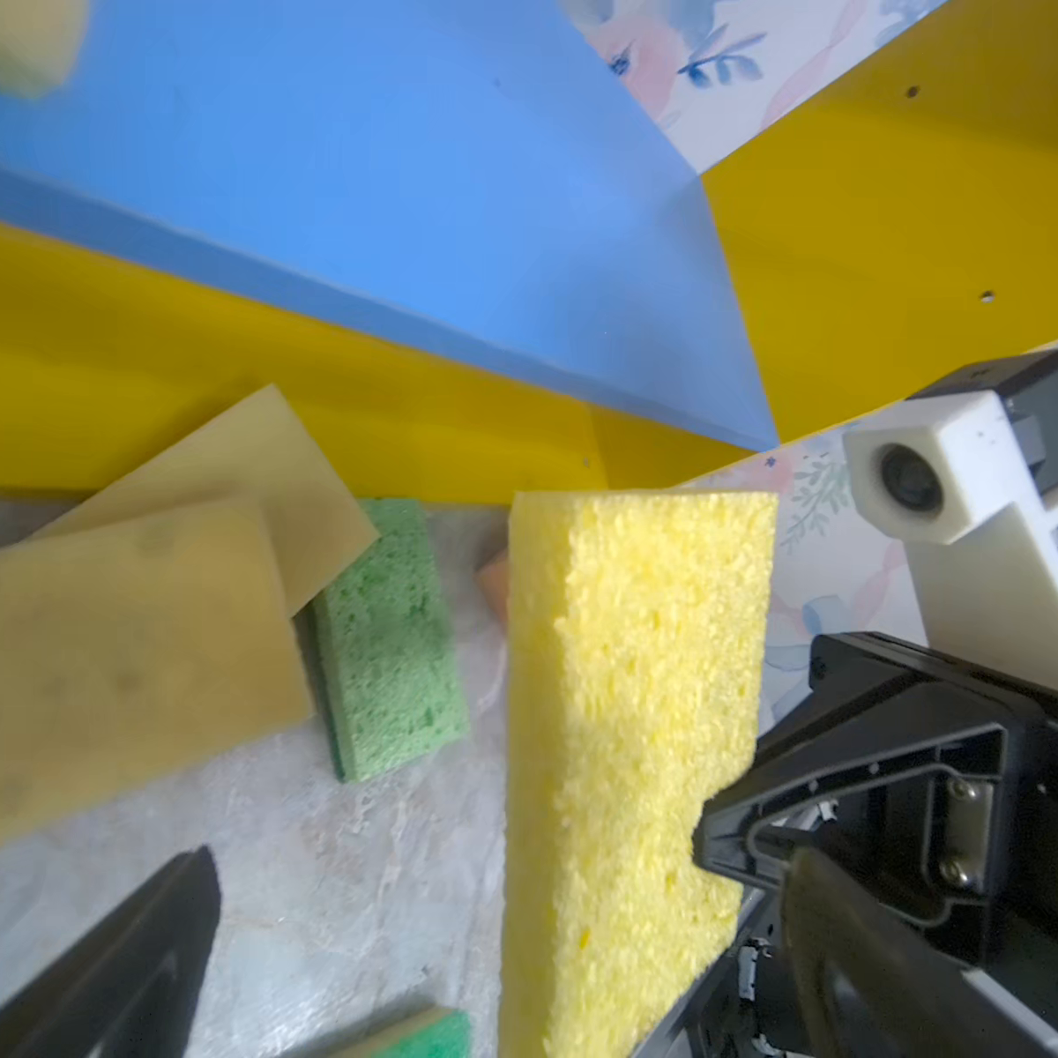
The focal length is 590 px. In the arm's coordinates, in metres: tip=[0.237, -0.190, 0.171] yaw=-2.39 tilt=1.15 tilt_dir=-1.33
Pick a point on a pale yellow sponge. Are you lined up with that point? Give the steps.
Pale yellow sponge: at (638, 570)
Spot straight below the gripper: (127, 875)
Gap right in the image ≈ 0.022 m
Gap up in the image ≈ 0.052 m
Image right, in the arm's axes = (cos(yaw), sin(yaw)) = (cos(-2.39), sin(-2.39)) = (-0.731, -0.683)
Image up, in the arm's axes = (-sin(yaw), cos(yaw)) = (0.683, -0.731)
Move = gap right × image right + gap up × image up = 0.022 × (-0.731, -0.683) + 0.052 × (0.683, -0.731) = (0.019, -0.053) m
Target = tip + move = (0.237, -0.190) + (0.019, -0.053) = (0.256, -0.243) m
Distance to move = √(0.019² + (-0.053)²) = 0.056 m
Lined up (within 0.02 m)? 0.056 ≥ 0.02, so no
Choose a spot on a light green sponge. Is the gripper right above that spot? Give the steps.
Light green sponge: at (380, 611)
Spot straight below the gripper: (127, 875)
Gap right in the image ≈ 0.076 m
Gap up in the image ≈ 0.099 m
Image right, in the arm's axes = (cos(yaw), sin(yaw)) = (cos(-2.39), sin(-2.39)) = (-0.731, -0.683)
Image up, in the arm's axes = (-sin(yaw), cos(yaw)) = (0.683, -0.731)
Move = gap right × image right + gap up × image up = 0.076 × (-0.731, -0.683) + 0.099 × (0.683, -0.731) = (0.012, -0.124) m
Target = tip + move = (0.237, -0.190) + (0.012, -0.124) = (0.249, -0.314) m
Distance to move = √(0.012² + (-0.124)²) = 0.125 m
Lined up (within 0.02 m)? 0.125 ≥ 0.02, so no
